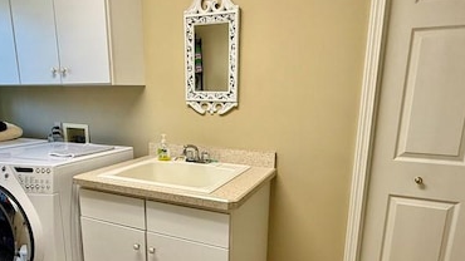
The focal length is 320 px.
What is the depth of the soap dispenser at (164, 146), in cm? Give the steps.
Edges: (163, 134), (164, 161)
True size ≈ 16.2 cm
Apparent size = √((164 - 163)² + (161 - 134)²) = 27 px
Depth = focal length · true size / apparent size = 320 · 16.2 / 27 = 192.0 cm
